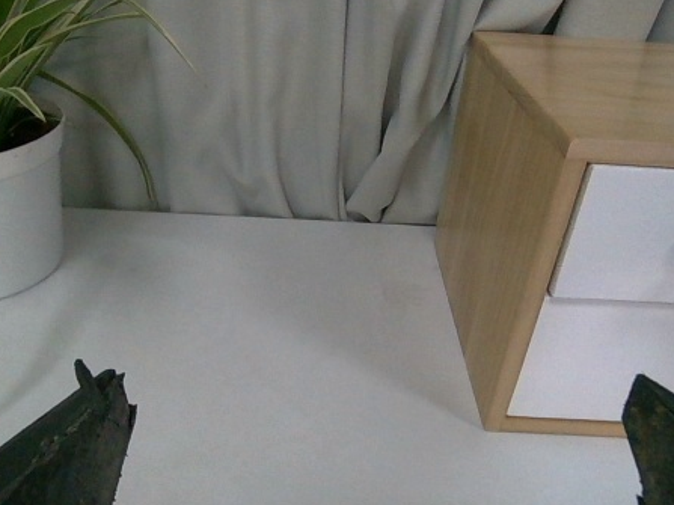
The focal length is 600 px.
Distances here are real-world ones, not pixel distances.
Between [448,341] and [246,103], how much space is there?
0.29 metres

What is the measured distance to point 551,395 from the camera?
38.8cm

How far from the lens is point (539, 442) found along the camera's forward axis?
404mm

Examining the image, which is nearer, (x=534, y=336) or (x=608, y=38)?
(x=534, y=336)

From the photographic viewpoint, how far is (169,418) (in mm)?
398

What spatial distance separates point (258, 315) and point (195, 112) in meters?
0.21

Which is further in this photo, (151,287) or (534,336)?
(151,287)

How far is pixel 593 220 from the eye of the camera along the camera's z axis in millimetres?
317

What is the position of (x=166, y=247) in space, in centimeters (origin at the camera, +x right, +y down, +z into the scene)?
(-16.7, -0.4, 58.3)

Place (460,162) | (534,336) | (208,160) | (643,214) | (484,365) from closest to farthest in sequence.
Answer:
(643,214) < (534,336) < (484,365) < (460,162) < (208,160)

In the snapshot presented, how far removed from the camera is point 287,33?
0.54 metres

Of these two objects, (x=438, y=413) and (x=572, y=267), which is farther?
(x=438, y=413)

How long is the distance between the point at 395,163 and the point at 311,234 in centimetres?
11.5

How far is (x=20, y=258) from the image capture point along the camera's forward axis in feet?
1.58

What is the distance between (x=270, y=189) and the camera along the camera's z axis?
2.060ft

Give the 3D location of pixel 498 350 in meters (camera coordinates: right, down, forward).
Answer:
(0.104, 0.063, 0.389)

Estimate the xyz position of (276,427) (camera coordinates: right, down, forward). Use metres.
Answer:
(-0.041, 0.118, 0.401)

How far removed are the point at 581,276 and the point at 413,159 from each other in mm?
288

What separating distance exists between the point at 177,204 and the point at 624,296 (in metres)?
0.45

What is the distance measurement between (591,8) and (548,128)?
253 mm

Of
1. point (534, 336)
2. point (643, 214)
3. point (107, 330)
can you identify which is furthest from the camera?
point (107, 330)

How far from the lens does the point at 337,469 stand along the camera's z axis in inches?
14.73

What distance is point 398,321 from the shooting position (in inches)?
20.14
